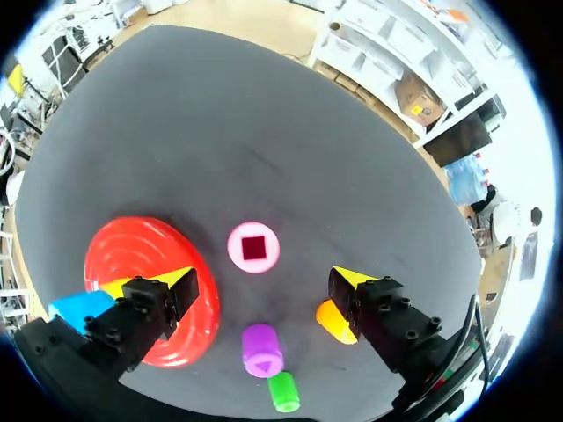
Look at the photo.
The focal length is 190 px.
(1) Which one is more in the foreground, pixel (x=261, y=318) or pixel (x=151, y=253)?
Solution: pixel (x=151, y=253)
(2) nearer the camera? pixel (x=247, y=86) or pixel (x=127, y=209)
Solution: pixel (x=127, y=209)
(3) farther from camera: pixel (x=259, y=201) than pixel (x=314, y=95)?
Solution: no
